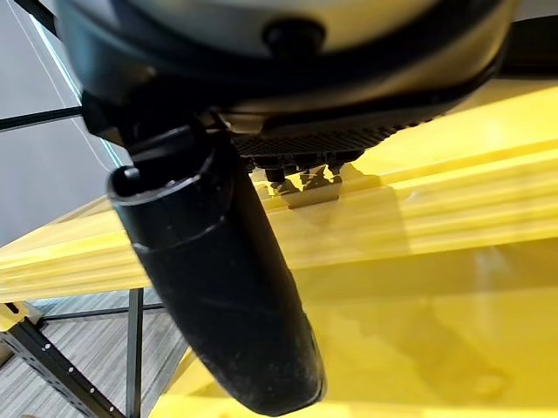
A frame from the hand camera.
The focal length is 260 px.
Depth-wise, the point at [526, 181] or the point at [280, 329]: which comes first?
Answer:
the point at [280, 329]
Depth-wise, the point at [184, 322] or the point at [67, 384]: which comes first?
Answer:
the point at [184, 322]
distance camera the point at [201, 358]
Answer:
approximately 0.069 meters
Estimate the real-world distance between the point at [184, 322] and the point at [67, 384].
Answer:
approximately 0.554 meters
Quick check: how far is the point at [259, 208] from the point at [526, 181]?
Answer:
approximately 0.119 meters
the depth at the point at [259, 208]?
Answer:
approximately 0.065 meters
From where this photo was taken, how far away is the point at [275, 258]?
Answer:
approximately 0.067 meters
